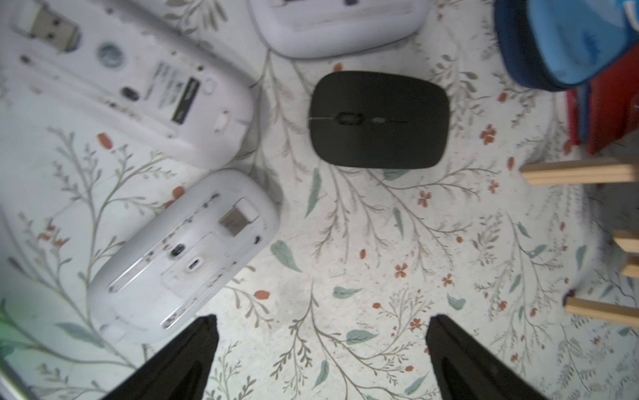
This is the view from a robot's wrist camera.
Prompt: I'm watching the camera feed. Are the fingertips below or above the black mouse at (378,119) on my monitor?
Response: below

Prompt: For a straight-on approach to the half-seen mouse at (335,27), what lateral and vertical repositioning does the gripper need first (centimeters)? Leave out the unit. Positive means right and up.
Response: (+1, +11)

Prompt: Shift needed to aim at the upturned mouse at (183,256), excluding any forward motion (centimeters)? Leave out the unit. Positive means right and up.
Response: (-8, +0)

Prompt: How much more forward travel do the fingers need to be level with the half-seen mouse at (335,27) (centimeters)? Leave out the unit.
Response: 9

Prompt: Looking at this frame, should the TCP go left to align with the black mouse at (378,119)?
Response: no

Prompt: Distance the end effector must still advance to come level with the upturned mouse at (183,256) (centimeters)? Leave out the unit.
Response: 4

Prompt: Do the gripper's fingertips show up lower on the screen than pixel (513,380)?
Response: no

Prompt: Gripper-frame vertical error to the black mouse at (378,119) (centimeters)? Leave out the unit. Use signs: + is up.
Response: +7

